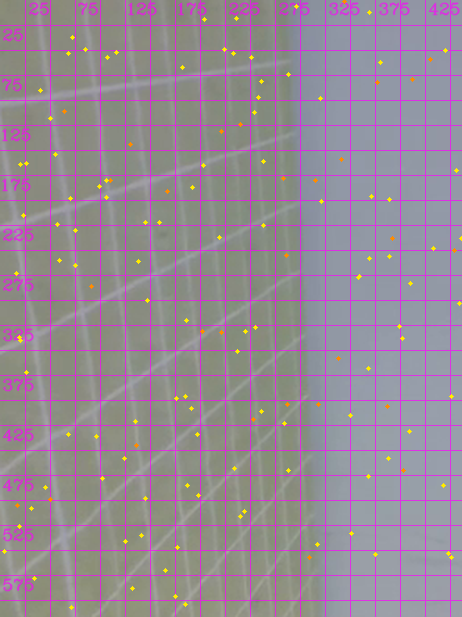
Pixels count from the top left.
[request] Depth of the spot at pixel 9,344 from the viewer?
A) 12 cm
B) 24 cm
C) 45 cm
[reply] C
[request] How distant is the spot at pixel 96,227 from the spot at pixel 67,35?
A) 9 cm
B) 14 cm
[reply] A
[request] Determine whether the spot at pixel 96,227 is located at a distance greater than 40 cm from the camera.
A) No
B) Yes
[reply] B
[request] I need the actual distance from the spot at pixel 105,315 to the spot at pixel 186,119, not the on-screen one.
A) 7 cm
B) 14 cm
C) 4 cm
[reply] B
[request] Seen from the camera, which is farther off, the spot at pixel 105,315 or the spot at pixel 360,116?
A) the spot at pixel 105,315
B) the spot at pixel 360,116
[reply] B
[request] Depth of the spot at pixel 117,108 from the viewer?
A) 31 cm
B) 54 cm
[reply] B
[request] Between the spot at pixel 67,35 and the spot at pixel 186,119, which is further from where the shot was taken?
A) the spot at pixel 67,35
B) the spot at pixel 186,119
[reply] B
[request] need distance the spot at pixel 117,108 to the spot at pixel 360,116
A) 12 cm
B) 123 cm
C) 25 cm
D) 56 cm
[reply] C
